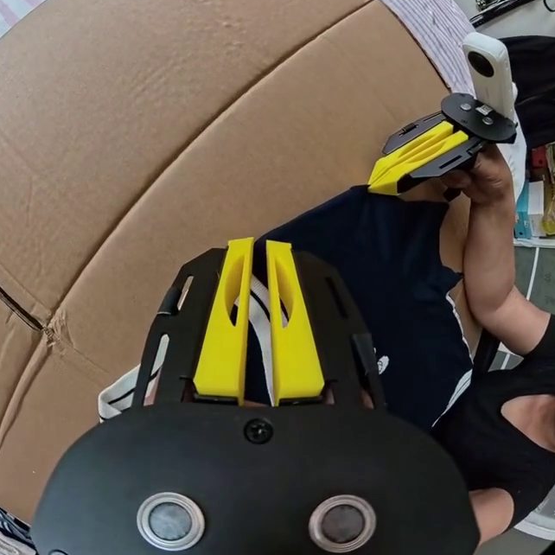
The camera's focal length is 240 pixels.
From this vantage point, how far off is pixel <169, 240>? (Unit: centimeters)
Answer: 22.1cm.
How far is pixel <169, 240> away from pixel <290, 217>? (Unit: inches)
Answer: Best guess: 5.3in.
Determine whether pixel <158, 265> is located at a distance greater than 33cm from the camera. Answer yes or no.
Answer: No.
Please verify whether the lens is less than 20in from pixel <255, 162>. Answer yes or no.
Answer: Yes.
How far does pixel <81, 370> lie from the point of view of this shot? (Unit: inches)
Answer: The camera is 8.0in from pixel <81, 370>.
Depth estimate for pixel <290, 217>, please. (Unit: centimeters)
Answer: 27.0cm or so.
